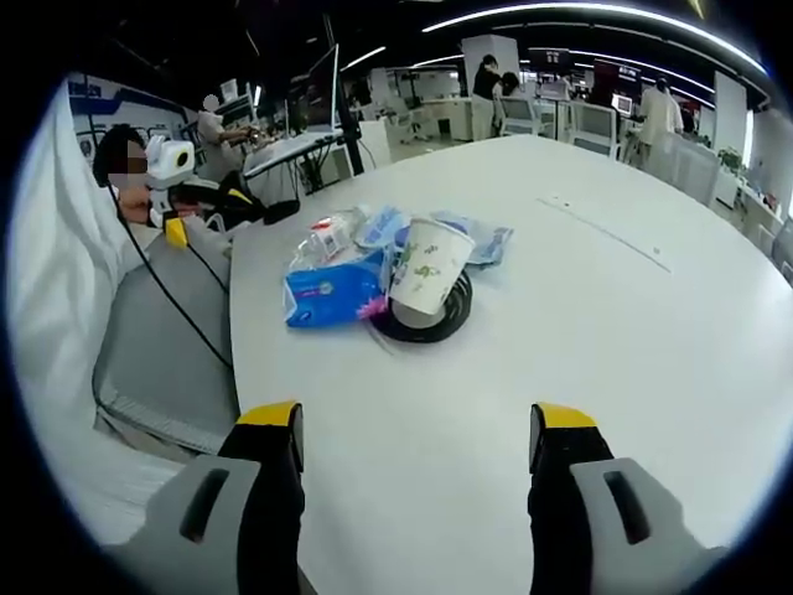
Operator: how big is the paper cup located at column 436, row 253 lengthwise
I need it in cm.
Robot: 8.0 centimeters
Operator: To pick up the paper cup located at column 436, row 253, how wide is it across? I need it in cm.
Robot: 5.4 centimeters
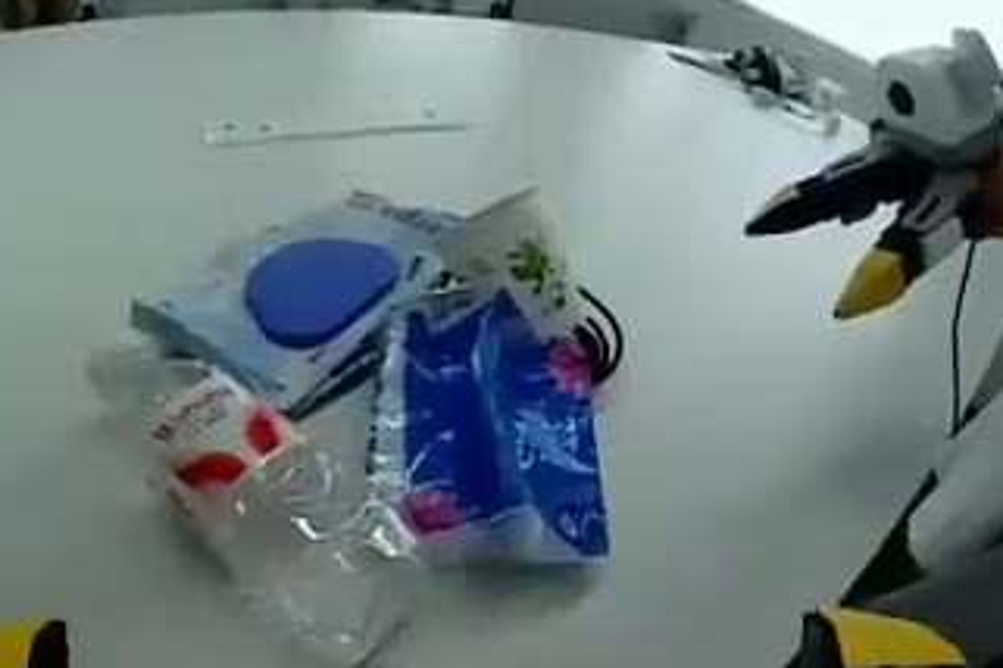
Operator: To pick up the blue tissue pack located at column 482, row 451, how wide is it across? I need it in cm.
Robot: 10.8 centimeters
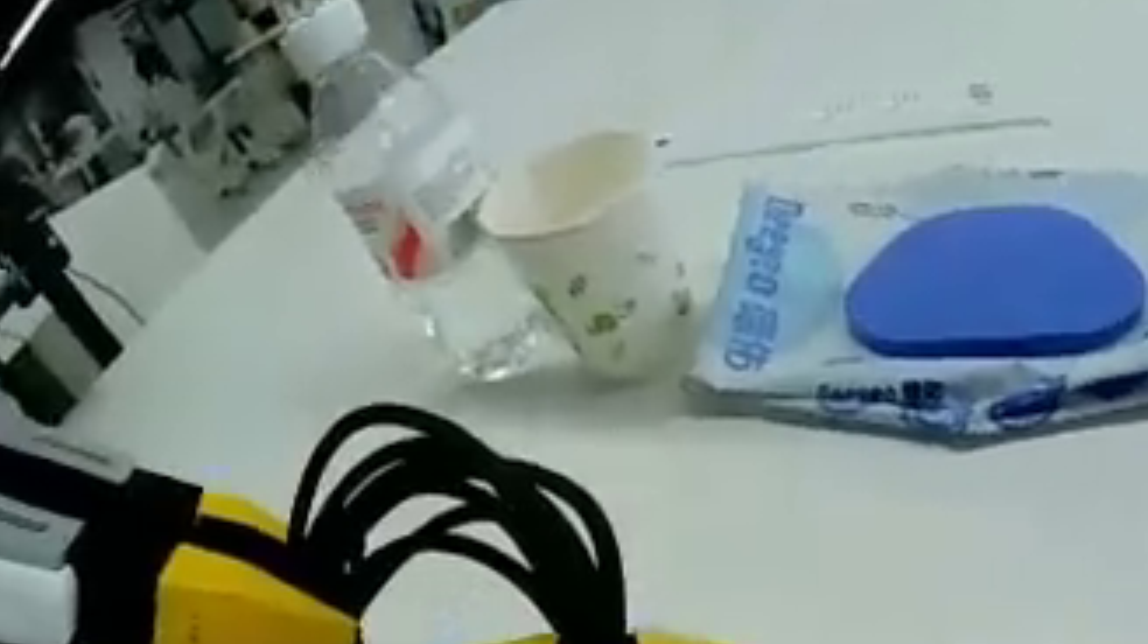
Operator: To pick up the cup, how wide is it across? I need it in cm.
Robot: 5.3 centimeters
